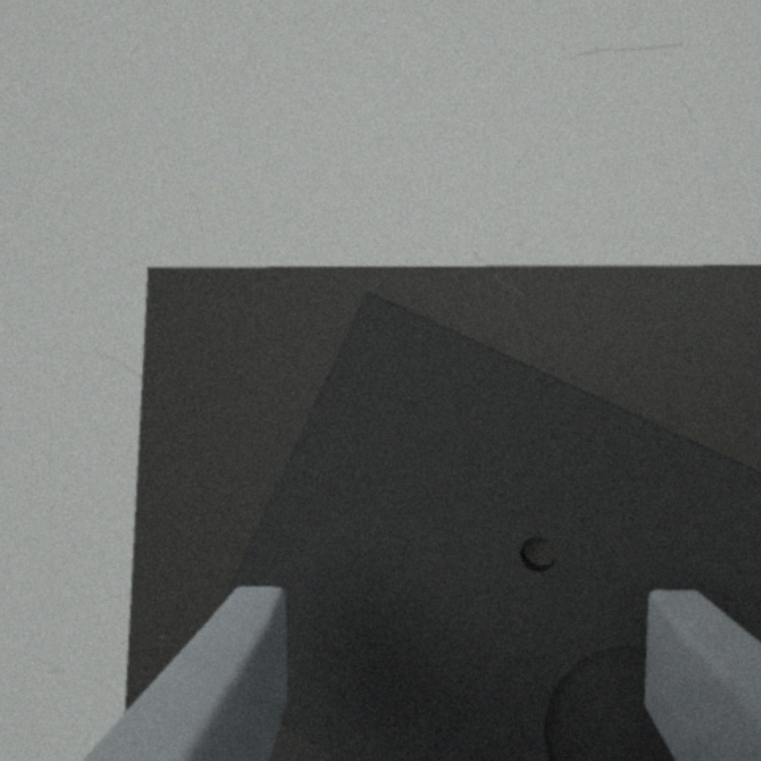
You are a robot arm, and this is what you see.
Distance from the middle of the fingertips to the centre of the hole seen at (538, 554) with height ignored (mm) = 15
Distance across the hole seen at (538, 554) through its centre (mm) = 8
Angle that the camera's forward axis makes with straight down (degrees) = 15
